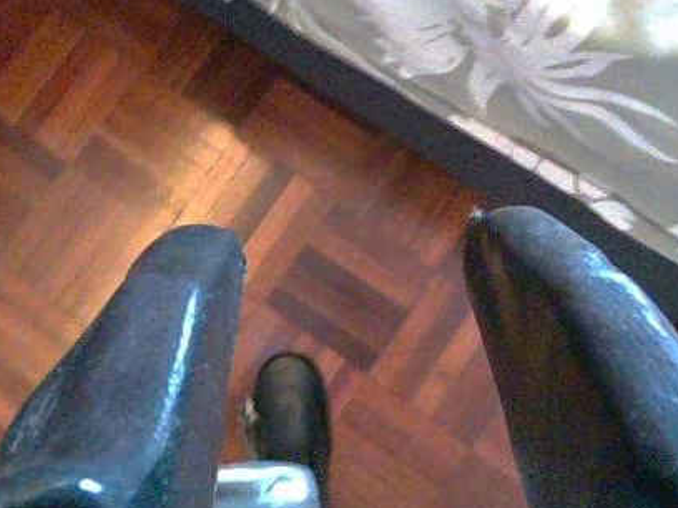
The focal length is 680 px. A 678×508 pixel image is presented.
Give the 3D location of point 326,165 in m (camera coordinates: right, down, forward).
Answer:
(-0.014, -0.093, 0.691)

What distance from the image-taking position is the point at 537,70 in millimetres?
355

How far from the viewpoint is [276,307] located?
0.691 m

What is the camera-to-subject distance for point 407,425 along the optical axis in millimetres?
689

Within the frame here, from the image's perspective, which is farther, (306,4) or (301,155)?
(301,155)

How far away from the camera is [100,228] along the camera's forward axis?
27.30 inches

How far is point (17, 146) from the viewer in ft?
2.281

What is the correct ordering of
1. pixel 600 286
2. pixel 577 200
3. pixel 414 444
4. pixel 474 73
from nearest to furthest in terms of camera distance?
pixel 600 286
pixel 474 73
pixel 577 200
pixel 414 444

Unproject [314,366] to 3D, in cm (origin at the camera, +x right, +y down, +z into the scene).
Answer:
(-2.5, 11.4, 68.8)

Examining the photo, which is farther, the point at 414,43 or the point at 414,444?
the point at 414,444

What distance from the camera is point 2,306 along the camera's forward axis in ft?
2.271

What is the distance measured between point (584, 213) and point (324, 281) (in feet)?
0.908

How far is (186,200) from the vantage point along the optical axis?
2.277 ft

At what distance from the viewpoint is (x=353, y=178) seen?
27.17 inches

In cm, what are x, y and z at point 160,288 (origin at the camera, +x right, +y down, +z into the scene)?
(-2.0, 0.4, 7.3)

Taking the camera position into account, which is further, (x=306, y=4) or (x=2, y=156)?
(x=2, y=156)

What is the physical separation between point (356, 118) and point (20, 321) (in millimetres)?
406

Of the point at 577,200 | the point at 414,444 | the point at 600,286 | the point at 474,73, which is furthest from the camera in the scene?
the point at 414,444

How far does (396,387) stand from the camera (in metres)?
0.689

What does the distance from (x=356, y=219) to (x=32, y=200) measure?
34.0cm

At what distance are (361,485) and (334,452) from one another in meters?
0.043

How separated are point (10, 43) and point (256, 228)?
33.2 cm

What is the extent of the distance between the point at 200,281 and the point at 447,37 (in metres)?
0.351
